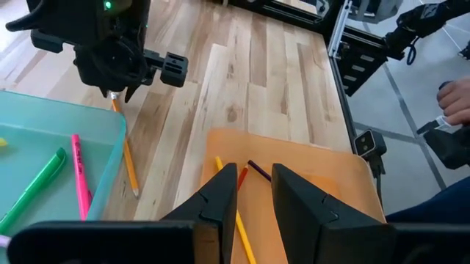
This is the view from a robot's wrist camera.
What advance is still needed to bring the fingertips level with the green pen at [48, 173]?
Depth-wise, along the approach, the green pen at [48, 173] lies in front of the fingers by 15.7 cm.
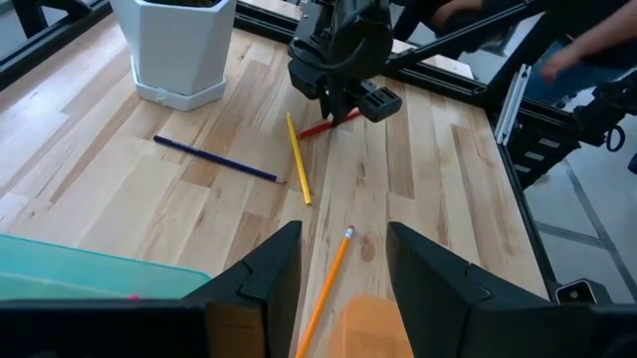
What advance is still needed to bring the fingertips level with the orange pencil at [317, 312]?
Depth-wise, along the approach, the orange pencil at [317, 312] lies in front of the fingers by 15.9 cm.
